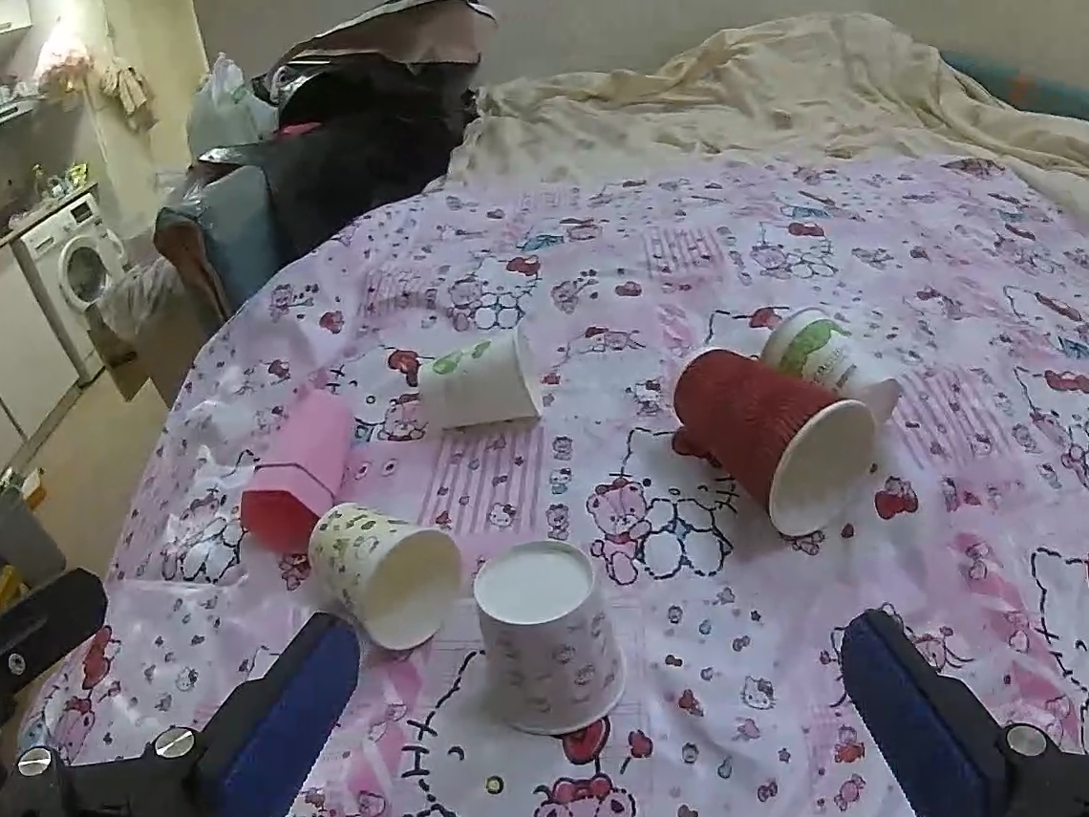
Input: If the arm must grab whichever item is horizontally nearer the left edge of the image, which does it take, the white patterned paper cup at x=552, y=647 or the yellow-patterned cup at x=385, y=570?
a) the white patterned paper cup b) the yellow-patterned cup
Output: b
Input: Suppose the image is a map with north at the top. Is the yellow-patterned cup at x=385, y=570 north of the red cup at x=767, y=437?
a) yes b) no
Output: b
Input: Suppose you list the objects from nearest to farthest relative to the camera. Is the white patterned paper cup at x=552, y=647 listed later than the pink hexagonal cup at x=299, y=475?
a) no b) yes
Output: a
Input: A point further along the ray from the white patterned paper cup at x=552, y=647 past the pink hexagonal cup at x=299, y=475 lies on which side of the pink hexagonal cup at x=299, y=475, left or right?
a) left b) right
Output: a
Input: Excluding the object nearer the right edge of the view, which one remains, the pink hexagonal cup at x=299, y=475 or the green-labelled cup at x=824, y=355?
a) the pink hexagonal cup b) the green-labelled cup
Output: a
